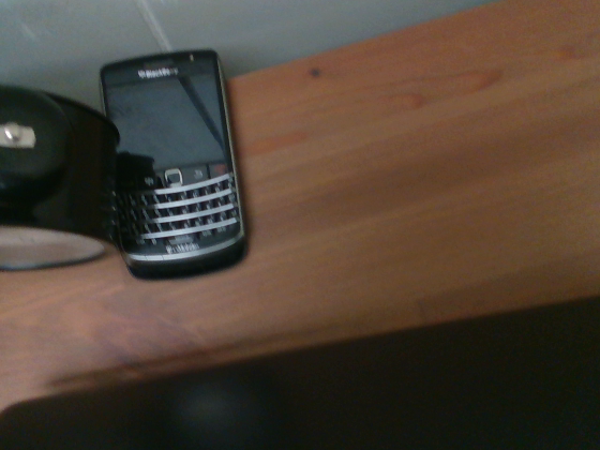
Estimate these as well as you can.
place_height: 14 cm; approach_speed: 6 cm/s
depth of the spot at pixel [131, 365]
[meters] A rough figure will do. Answer: Approximately 0.29 m
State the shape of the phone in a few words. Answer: Rectangular with rounded corners
Let me know the depth of the keypad phone at [174, 164]. [meters] A rough figure will do. Answer: Approximately 0.29 m
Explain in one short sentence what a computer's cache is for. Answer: A cache keeps frequently used data close at hand so it can be accessed faster.
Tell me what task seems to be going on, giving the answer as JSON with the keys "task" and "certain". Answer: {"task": "possibly approaching or picking up the phone", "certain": false}
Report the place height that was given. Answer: The place height given is 14 cm.
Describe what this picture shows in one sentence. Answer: A black phone with a physical keyboard lies on a wooden surface next to a rounded black object, with a large dark shape across the bottom of the view.
